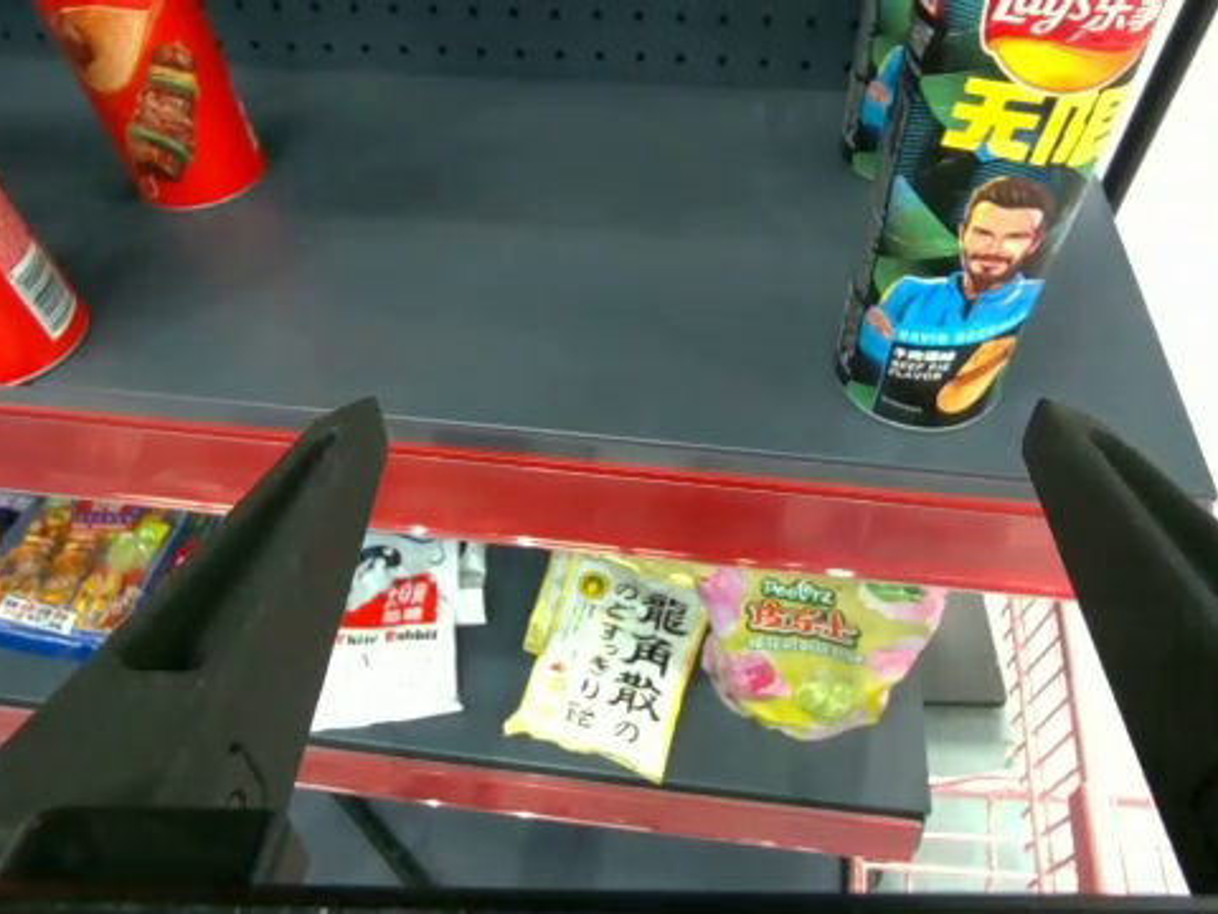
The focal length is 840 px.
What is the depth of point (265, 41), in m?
0.52
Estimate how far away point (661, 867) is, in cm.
95.8
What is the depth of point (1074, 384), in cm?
33.2
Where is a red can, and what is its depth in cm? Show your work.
Position in the image: (140, 41)
Edge pixels: (101, 116), (221, 55)
Size in pixels = sqrt((221 - 101)^2 + (116 - 55)^2) = 135 px
Physical size: about 6.0 cm
Distance = focal length * physical size / size in pixels = 840 * 6.0 / 135 = 37.3 cm
